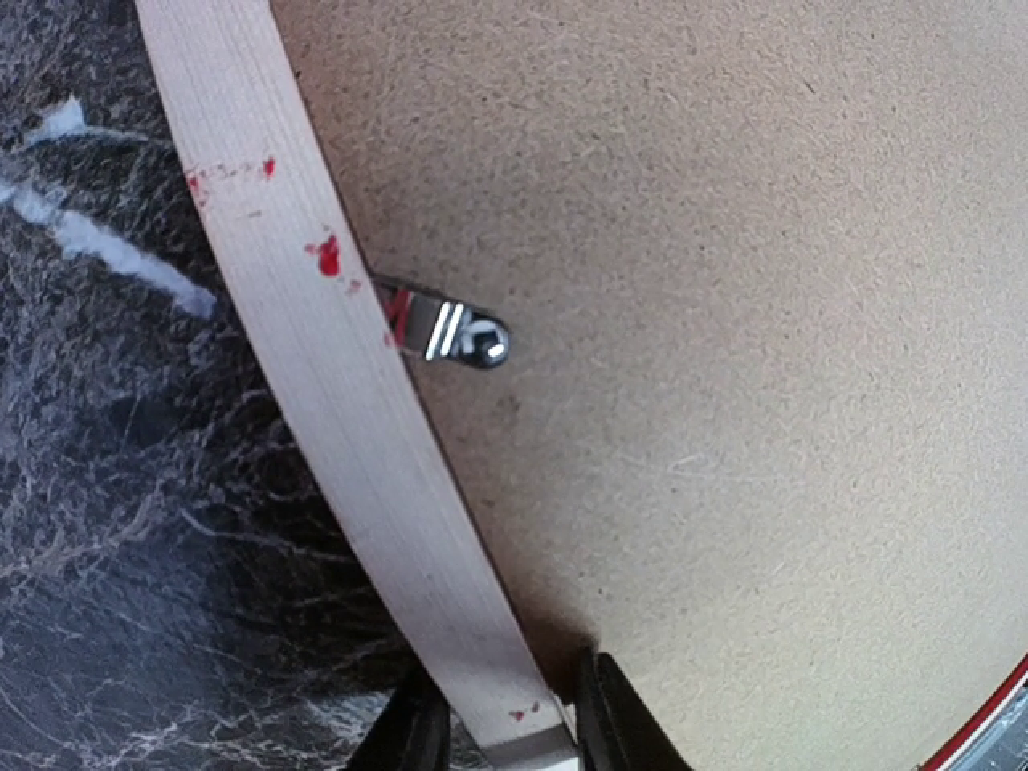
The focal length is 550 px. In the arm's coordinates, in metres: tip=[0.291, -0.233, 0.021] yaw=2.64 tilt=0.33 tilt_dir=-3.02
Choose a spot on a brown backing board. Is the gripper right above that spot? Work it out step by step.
Brown backing board: pixel (741, 217)
Where the gripper would land: (513, 679)
Gap right in the picture ~ 0.042 m
Gap up in the picture ~ 0.082 m
Picture right, in the arm's axes = (cos(yaw), sin(yaw)) = (cos(2.64), sin(2.64)) = (-0.877, 0.481)
Picture up, in the arm's axes = (-sin(yaw), cos(yaw)) = (-0.481, -0.877)
Move = gap right * picture right + gap up * picture up = 0.042 * (-0.877, 0.481) + 0.082 * (-0.481, -0.877) = (-0.076, -0.052) m
New position = tip + move = (0.291, -0.233) + (-0.076, -0.052) = (0.215, -0.285) m
Distance to move = sqrt((-0.076)**2 + (-0.052)**2) = 0.092 m
Lined up (within 0.02 m)? 0.092 >= 0.02, so no
